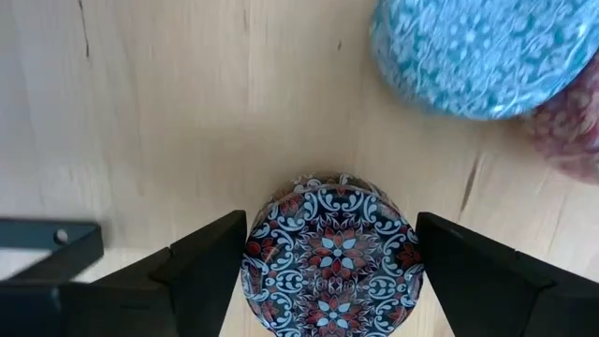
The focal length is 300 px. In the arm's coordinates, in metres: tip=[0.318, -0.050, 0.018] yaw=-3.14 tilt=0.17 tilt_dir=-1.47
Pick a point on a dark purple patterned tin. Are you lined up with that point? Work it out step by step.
Dark purple patterned tin: at (333, 253)
Spot straight below the gripper: (330, 224)
Offset right in the picture ≈ 0.000 m
Offset up in the picture ≈ -0.004 m
Picture right, in the arm's axes = (cos(yaw), sin(yaw)) = (cos(-3.14), sin(-3.14)) = (-1.000, -0.002)
Picture up, in the arm's axes = (-sin(yaw), cos(yaw)) = (0.002, -1.000)
Move = offset right × picture right + offset up × picture up = 0.000 × (-1.000, -0.002) + (-0.004) × (0.002, -1.000) = (0.000, 0.004) m
Goal = tip + move = (0.318, -0.050) + (0.000, 0.004) = (0.318, -0.046) m
Length of the move = √(0.000² + 0.004²) = 0.004 m
Lined up (within 0.02 m)? 0.004 < 0.02, so yes
